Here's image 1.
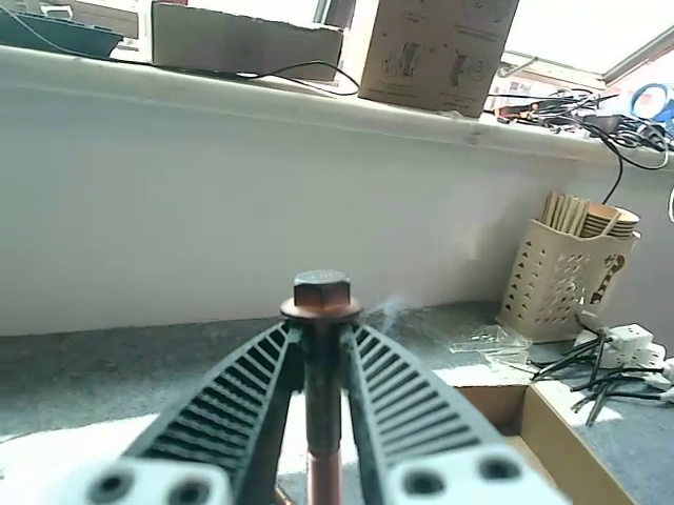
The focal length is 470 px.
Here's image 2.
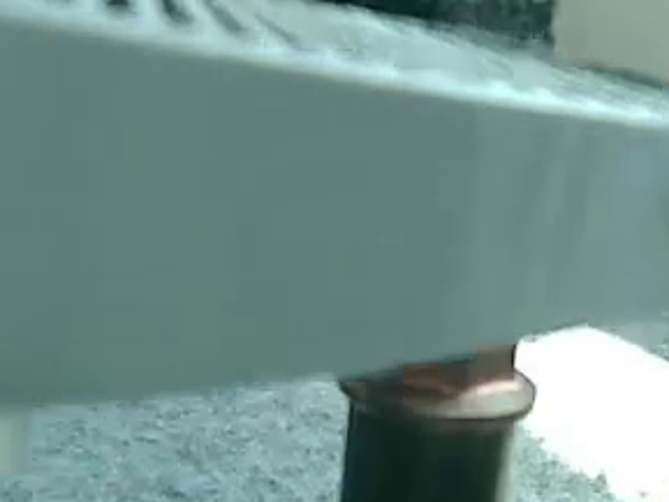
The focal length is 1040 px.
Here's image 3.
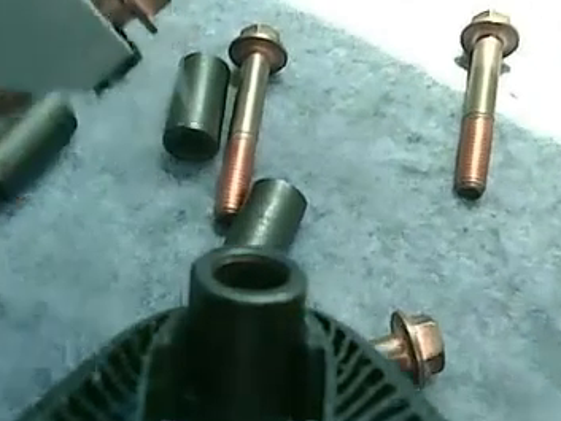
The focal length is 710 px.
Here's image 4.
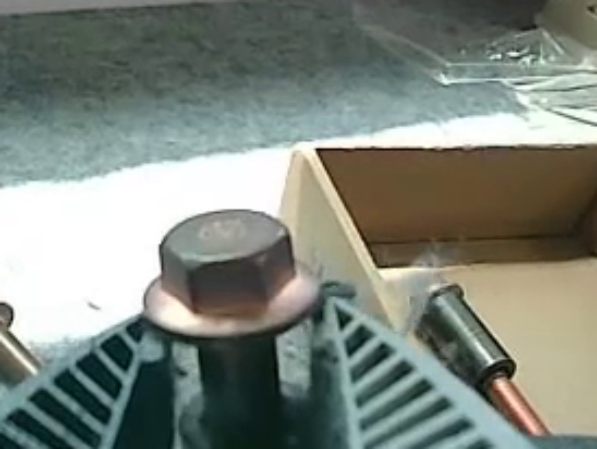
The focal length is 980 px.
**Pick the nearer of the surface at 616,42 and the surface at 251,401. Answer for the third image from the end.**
surface at 251,401

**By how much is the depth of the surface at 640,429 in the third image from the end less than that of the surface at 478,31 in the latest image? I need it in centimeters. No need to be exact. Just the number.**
26

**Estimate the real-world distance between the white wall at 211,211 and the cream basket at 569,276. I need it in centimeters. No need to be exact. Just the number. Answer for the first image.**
46

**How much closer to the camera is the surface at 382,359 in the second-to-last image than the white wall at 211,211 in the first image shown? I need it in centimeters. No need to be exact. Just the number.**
39

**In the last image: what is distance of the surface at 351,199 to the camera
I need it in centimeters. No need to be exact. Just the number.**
38

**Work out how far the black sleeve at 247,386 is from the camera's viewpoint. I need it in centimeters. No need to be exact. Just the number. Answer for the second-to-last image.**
11

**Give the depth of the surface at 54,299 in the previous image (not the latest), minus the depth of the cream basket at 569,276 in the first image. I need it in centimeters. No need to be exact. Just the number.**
-43

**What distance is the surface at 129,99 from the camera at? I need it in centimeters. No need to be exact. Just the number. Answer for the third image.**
24

